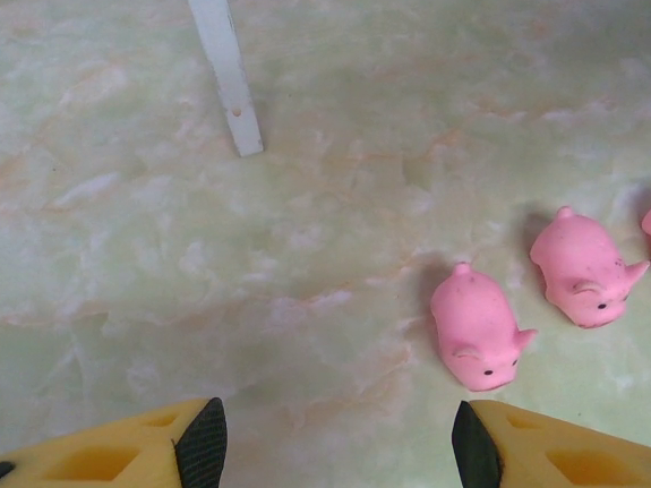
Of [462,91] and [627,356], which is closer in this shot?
[627,356]

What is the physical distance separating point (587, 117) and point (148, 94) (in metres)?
0.226

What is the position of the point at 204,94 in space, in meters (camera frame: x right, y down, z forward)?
(-0.061, -0.076, 0.228)

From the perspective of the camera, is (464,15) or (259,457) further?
(464,15)

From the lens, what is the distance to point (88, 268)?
0.638 feet

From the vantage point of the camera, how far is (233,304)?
0.625 feet

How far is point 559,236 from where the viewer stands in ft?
0.591

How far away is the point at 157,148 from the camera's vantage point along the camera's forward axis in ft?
0.710

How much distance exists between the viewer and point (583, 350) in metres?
0.186

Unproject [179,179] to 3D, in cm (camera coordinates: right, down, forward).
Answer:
(-6.8, -3.0, 21.1)

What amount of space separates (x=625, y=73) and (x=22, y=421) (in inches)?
13.07

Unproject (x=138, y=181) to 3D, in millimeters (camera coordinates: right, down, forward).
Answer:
(-87, -29, 210)

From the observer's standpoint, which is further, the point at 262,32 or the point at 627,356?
the point at 262,32

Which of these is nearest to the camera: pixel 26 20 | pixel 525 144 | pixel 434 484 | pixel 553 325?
pixel 434 484

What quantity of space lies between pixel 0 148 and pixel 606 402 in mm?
295

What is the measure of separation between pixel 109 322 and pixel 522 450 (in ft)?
0.560

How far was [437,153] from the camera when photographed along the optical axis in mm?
218

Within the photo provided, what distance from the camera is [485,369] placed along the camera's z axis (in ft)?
0.529

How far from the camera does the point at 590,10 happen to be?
0.254 m

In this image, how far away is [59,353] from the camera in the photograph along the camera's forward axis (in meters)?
0.182

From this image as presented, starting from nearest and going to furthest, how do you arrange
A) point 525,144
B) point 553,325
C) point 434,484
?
point 434,484
point 553,325
point 525,144

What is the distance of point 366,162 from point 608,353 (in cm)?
13.7

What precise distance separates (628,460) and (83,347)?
18.8 cm
